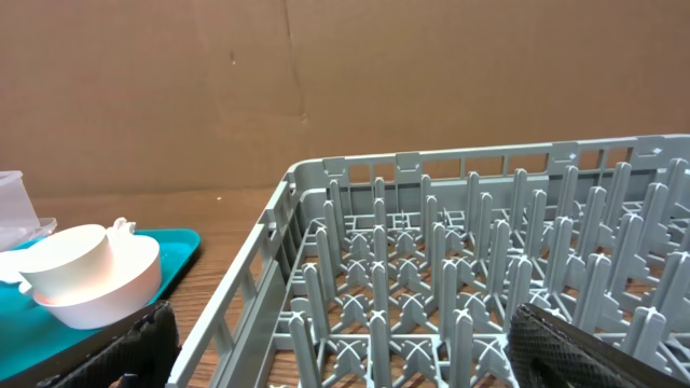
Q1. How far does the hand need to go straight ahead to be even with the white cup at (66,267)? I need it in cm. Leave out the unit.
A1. 18.8

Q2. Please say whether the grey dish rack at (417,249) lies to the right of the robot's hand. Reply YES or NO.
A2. YES.

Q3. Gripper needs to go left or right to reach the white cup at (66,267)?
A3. left

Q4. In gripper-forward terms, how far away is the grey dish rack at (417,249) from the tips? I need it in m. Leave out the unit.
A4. 0.285

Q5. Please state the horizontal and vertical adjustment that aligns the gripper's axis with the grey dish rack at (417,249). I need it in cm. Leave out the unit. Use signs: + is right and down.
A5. [9.0, 16.7]

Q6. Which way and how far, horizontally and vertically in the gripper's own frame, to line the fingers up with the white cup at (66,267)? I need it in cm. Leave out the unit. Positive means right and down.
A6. [-25.6, 12.5]

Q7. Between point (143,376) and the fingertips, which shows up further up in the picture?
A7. The fingertips.

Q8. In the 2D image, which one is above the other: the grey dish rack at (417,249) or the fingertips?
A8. The grey dish rack at (417,249).

